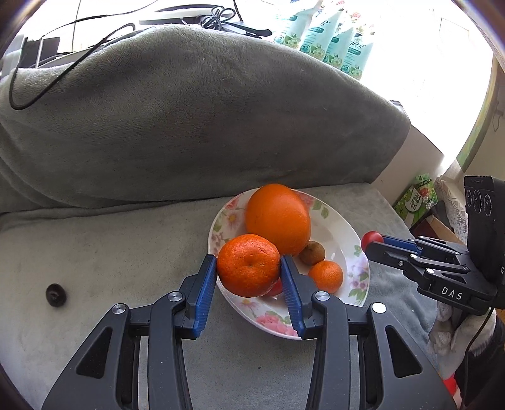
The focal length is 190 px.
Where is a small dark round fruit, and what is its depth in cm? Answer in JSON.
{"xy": [312, 254], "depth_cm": 19.2}
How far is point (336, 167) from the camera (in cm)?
30.7
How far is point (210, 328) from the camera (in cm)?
14.4
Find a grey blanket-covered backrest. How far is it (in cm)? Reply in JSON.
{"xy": [172, 113], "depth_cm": 13.8}
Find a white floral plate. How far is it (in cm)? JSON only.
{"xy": [269, 313], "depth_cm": 14.4}
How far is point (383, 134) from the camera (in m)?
0.27
